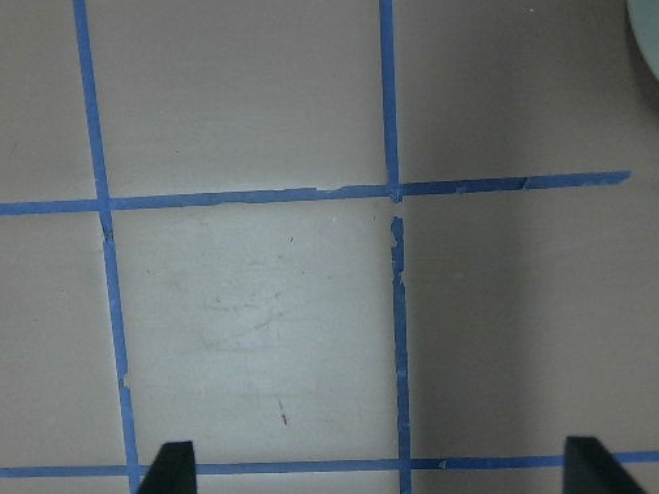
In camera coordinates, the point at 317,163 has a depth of 477 mm.
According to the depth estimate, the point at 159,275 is 500 mm from the camera.
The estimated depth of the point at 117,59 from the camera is 469 mm.
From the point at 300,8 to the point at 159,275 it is 241 mm.
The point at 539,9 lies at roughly 449 mm from the camera.
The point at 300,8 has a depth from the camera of 457 mm.
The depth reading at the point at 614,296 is 486 mm.
